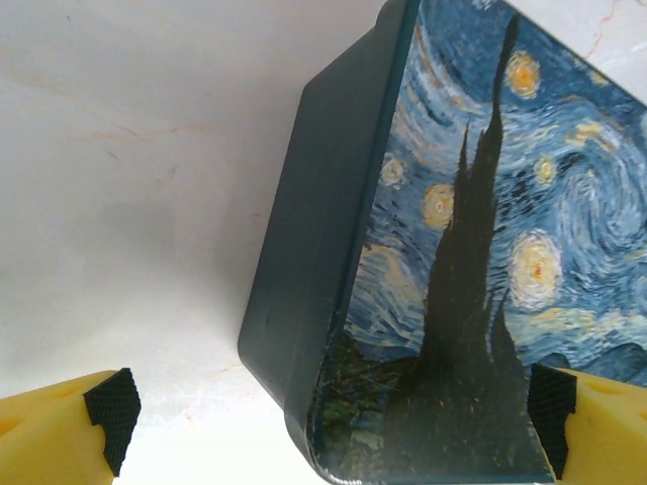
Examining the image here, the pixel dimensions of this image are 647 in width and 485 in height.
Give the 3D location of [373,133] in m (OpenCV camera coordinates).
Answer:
(0.011, -0.025, 0.091)

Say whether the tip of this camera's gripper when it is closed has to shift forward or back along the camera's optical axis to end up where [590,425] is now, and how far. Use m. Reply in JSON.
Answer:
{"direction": "back", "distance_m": 0.020}

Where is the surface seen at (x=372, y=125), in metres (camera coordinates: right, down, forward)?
(0.011, -0.027, 0.092)

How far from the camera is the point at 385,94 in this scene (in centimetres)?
9.1

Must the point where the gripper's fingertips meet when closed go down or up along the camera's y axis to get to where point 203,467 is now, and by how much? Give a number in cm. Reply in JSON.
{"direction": "down", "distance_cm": 5.1}

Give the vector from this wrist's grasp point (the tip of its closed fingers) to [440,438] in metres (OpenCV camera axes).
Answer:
(0.028, 0.015, 0.007)

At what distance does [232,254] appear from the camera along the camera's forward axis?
0.15 m

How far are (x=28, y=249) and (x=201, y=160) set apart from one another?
6.2 centimetres

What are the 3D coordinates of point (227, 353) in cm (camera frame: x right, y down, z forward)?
(-3.7, 4.3, 15.2)

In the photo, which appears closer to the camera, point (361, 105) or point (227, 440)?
point (361, 105)

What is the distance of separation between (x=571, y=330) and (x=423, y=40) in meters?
0.10

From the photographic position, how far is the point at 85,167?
0.13 meters

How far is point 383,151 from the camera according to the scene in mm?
90

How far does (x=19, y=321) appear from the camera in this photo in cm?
12.3

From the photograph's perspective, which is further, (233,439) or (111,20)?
(233,439)

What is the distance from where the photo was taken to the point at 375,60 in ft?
0.32

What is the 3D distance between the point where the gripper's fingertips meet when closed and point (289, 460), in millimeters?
92

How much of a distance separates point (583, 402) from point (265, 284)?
97 mm

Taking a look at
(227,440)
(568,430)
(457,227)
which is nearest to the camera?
(568,430)

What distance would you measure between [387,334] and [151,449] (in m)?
0.10

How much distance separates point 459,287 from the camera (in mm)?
101

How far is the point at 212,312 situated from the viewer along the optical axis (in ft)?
0.49

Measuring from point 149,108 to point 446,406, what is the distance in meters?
0.13

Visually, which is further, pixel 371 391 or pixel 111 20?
pixel 111 20

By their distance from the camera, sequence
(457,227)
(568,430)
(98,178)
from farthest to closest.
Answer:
(98,178), (457,227), (568,430)

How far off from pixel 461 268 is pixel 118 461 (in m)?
0.09

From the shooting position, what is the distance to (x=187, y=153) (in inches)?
5.64
